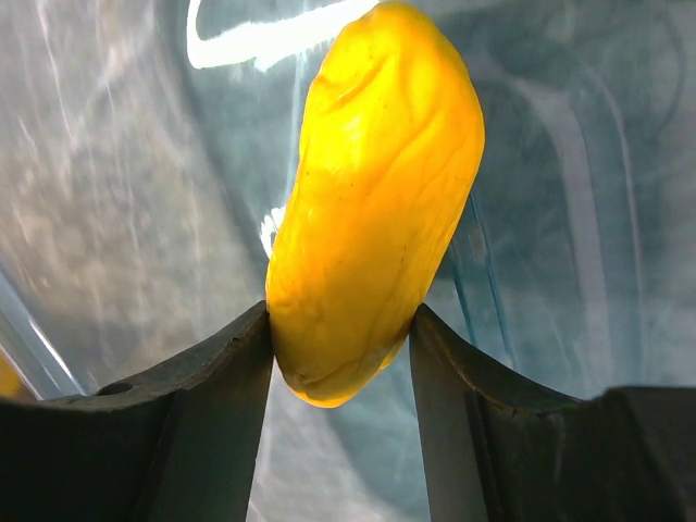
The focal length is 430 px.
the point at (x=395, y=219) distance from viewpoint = 9.7 centimeters
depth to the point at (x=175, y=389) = 7.2 centimeters
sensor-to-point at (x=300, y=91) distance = 14.6 centimeters
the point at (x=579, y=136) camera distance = 12.8 centimeters
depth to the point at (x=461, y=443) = 6.8 centimeters
